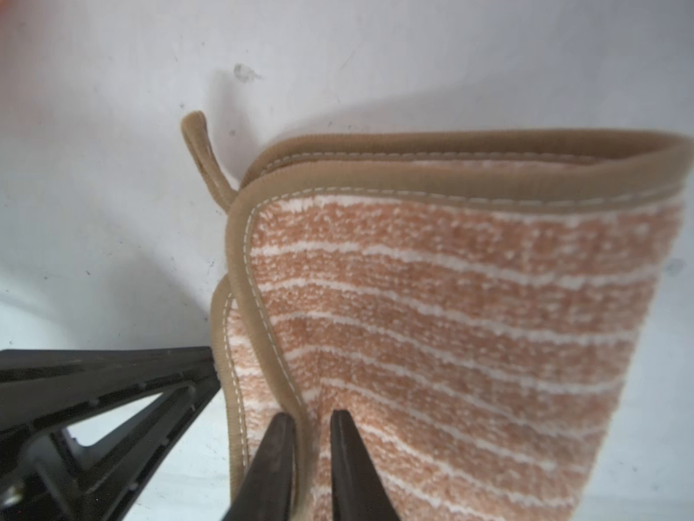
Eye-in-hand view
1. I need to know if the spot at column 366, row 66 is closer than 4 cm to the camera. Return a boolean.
False
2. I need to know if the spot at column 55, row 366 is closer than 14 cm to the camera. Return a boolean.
True
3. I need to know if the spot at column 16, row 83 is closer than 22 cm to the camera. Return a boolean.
True
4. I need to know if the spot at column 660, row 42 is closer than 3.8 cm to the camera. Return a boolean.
False
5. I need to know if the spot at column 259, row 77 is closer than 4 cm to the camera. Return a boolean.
False
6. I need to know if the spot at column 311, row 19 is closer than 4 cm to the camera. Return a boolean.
False
